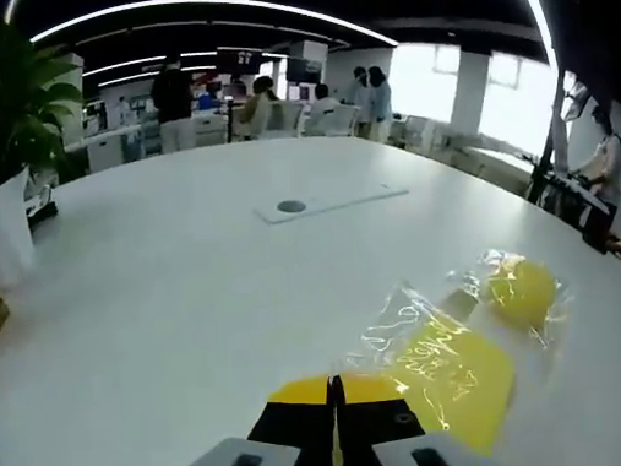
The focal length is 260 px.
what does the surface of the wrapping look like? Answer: clear, crinkled and shiny
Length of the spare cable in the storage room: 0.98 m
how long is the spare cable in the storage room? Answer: The spare cable is 0.98 m long.
What distance separates the spot at [521, 288] from the camera? Answer: roughly 17.2 cm
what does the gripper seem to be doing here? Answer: It seems to be handling yellow items on a white table, some of them in clear plastic.
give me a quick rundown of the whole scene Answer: A gripper is over a large white table with some yellow items and clear plastic wrapping near it. Behind the table is an office with several people sitting and standing, bright windows and strip lights on a dark ceiling. A green plant is at the left edge.
